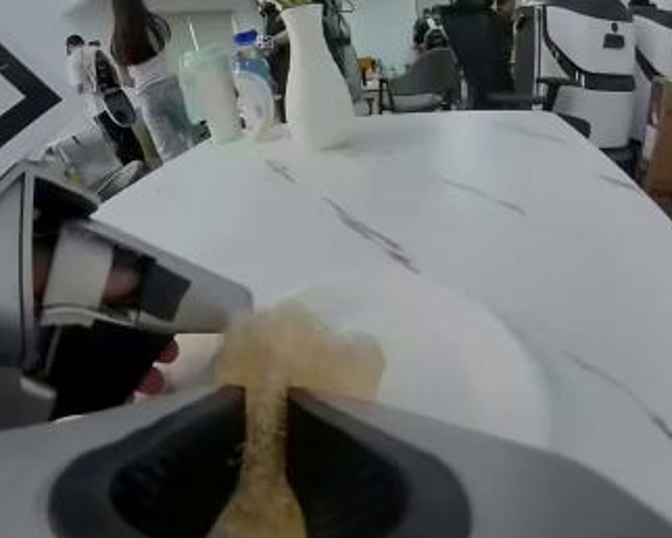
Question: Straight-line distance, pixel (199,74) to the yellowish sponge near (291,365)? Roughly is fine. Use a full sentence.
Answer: From pixel (199,74) to the yellowish sponge near (291,365) it is 607 millimetres.

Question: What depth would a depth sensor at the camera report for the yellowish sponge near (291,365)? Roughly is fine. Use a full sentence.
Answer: Measured from the camera, the yellowish sponge near (291,365) is 112 millimetres away.

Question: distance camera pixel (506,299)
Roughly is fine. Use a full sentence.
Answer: The distance between the lens and pixel (506,299) is 193 millimetres.

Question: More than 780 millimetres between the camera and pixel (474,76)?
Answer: Yes

